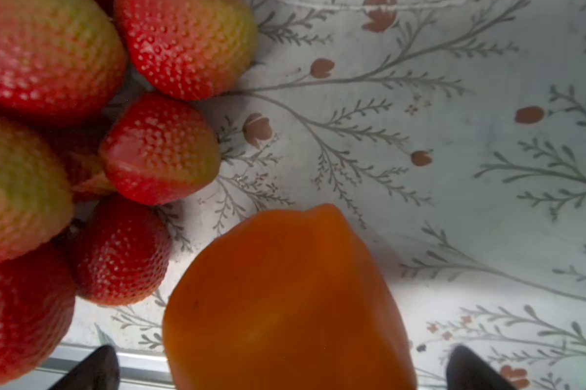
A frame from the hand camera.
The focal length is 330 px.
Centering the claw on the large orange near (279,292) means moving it 0.003 m to the left and 0.027 m up.
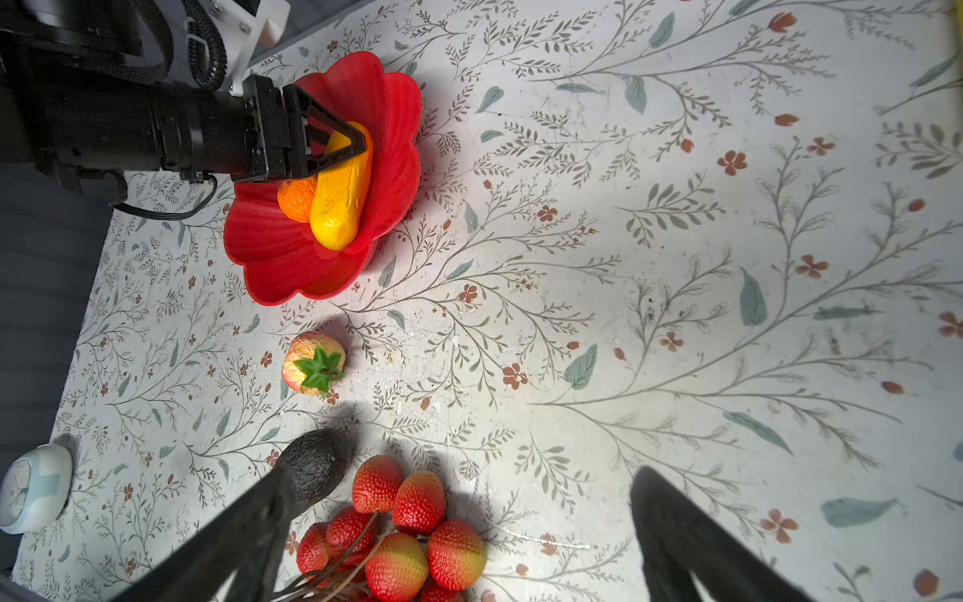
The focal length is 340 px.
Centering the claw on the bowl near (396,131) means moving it 0.077 m to the left and 0.075 m up.
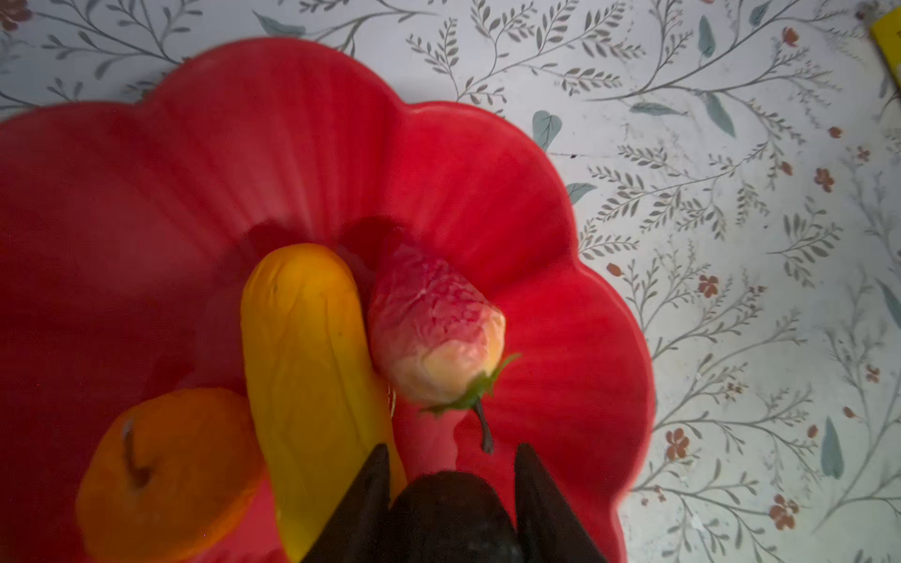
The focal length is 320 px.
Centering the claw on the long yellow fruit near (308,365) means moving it 0.043 m to the left and 0.023 m up.
